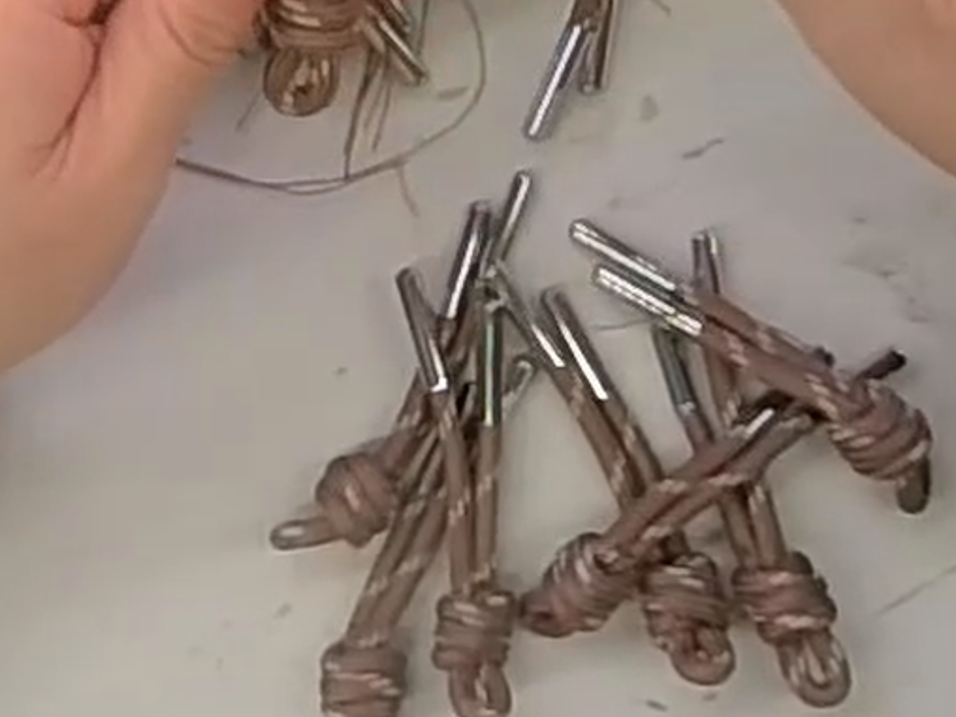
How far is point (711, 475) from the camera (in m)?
0.273
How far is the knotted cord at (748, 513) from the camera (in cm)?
27.9
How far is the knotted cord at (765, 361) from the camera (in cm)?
28.2
